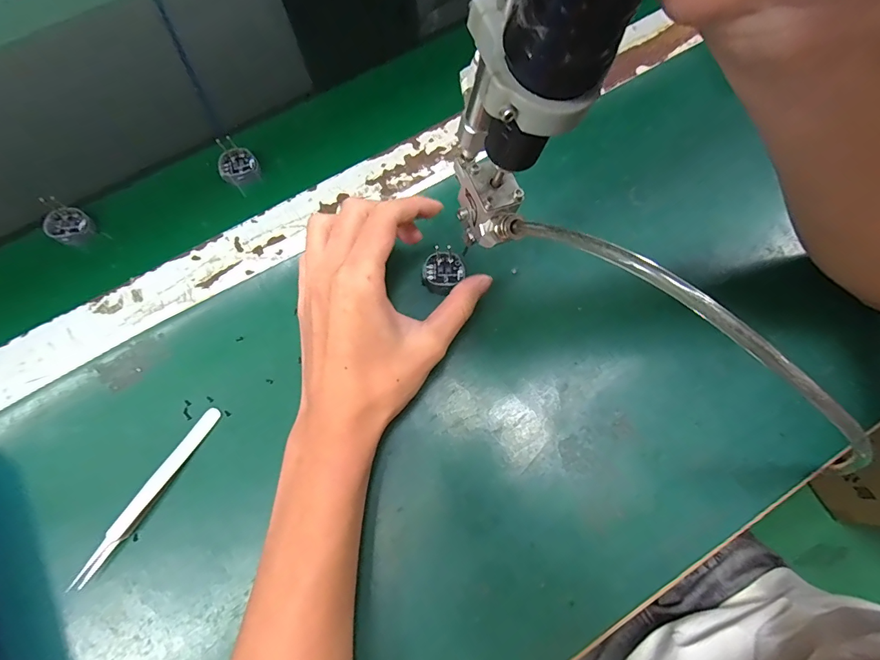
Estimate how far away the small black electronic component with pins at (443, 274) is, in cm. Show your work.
Edges: (427, 289), (460, 256)
Actual span across the view ≈ 3.2 cm
Span in pixels = √((460 − 427)² + (289 − 256)²) = 47 px
Focal length ≈ 420 px
Distance = focal length × actual span ÷ span in pixels = 420 × 3.2 ÷ 47 = 28.6 cm
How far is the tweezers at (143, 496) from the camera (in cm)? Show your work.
Edges: (217, 409), (73, 589)
Actual span across the view ≈ 13.7 cm
Span in pixels = √((217 − 73)² + (589 − 409)²) = 231 px
Distance = focal length × actual span ÷ span in pixels = 420 × 13.7 ÷ 231 = 24.9 cm
